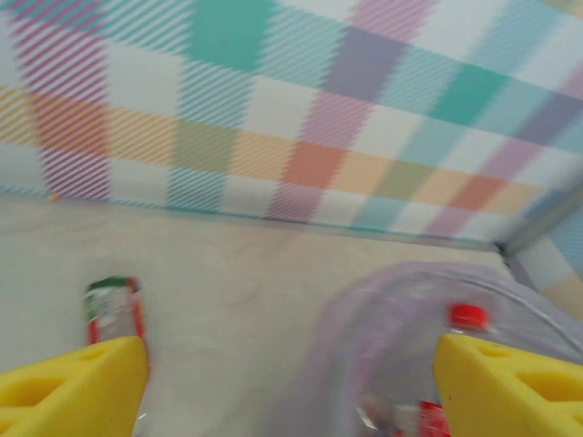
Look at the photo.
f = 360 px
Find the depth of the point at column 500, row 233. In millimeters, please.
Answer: 826 mm
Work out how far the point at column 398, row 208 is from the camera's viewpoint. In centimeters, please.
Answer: 69.9 cm
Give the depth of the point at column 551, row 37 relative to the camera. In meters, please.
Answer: 0.463 m
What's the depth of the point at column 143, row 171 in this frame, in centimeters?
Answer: 54.3 cm
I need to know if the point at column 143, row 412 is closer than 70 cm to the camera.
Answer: Yes
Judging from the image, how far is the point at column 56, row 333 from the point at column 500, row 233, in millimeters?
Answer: 878 mm
